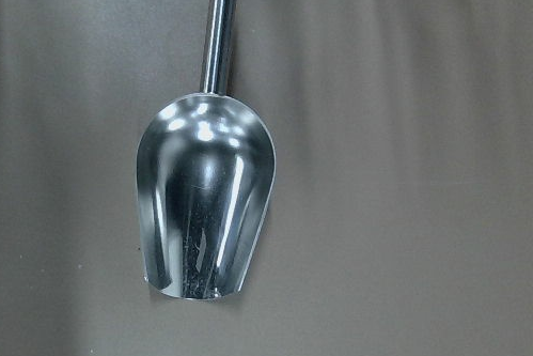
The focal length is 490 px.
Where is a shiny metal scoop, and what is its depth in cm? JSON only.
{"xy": [204, 210], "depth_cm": 34.6}
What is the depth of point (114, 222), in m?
0.37
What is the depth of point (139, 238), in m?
0.37
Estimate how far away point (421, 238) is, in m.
0.39
